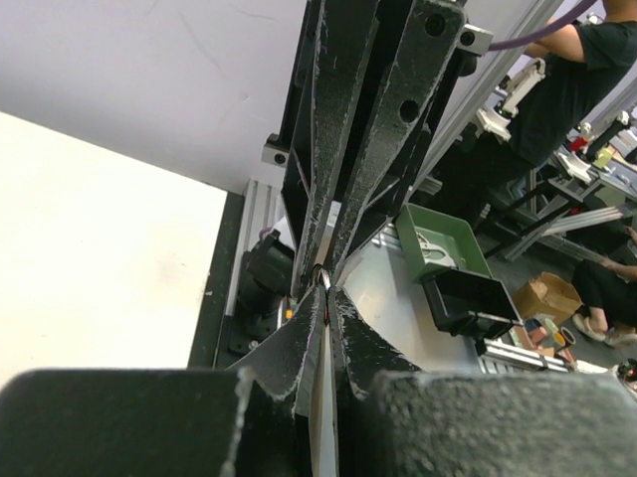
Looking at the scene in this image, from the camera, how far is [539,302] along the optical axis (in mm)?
2366

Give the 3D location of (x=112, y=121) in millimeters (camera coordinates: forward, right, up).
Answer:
(782, -366, 208)

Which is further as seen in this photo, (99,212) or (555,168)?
(555,168)

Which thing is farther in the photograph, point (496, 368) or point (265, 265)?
point (496, 368)

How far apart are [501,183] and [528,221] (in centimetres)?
23.5

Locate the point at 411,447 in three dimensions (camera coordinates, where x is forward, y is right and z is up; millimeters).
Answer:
(30, 7, -15)

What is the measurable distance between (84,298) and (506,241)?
1953mm

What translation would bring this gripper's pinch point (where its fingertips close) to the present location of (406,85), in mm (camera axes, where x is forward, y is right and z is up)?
(9, 28, 76)

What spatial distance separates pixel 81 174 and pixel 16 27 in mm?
239

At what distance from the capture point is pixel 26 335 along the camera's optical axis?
0.501 m

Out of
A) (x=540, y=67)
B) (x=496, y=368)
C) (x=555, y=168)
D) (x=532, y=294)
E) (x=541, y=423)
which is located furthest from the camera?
(x=532, y=294)

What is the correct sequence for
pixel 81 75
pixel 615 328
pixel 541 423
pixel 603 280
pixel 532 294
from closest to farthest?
pixel 541 423 → pixel 81 75 → pixel 532 294 → pixel 603 280 → pixel 615 328

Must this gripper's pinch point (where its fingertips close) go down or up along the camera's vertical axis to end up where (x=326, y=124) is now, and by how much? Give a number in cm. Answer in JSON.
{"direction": "up", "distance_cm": 6.2}

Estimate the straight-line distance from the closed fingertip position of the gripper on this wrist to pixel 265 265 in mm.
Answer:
443

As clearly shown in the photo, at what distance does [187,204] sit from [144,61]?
241mm

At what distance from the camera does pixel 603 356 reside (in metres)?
2.604

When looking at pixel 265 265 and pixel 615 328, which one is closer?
pixel 265 265

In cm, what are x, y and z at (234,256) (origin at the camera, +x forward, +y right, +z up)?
(72.7, -13.9, -3.1)

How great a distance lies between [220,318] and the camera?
2.079 feet

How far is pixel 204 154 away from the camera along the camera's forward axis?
829 millimetres

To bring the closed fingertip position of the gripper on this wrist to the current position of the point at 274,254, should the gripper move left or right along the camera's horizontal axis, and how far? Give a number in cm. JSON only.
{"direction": "left", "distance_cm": 6.2}

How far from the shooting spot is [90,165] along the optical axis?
0.721 meters

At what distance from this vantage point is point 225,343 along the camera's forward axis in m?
0.604

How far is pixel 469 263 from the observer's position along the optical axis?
3.273ft

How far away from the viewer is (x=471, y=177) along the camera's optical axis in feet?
6.652

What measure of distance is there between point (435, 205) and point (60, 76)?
5.990ft

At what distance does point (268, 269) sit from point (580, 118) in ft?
5.561
